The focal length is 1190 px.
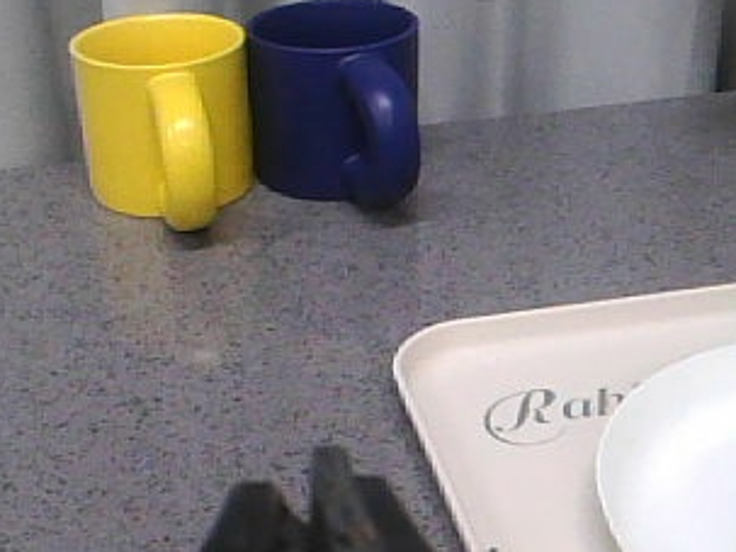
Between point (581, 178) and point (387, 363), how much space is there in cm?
20.0

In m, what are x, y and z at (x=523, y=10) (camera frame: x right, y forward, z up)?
(0.088, 0.688, 0.151)

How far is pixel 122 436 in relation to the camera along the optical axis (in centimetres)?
43.5

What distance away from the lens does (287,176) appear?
0.61 m

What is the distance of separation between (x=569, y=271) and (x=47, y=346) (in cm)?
23.1

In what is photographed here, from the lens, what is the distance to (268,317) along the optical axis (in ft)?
1.67

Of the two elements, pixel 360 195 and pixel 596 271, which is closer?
pixel 596 271

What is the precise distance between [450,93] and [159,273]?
23.3 cm

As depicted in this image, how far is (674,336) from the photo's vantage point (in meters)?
0.48

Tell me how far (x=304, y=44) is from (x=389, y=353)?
230 millimetres

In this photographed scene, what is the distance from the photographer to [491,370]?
466mm

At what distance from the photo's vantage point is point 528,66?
705 mm

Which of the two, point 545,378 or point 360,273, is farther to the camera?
point 360,273

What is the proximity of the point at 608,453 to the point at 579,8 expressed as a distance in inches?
14.40

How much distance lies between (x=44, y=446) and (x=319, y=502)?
0.34 m

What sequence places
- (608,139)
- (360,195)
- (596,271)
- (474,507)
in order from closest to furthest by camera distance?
(474,507) → (596,271) → (360,195) → (608,139)

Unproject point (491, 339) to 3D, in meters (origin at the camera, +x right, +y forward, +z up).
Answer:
(0.049, 0.480, -0.025)

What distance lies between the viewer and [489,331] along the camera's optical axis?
0.48m

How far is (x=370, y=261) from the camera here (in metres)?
0.55

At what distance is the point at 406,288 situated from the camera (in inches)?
20.84

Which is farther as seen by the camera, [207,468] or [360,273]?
[360,273]

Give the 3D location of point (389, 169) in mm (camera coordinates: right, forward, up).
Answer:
(10, 563, 50)

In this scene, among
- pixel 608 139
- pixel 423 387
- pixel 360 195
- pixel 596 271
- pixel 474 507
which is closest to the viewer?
pixel 474 507
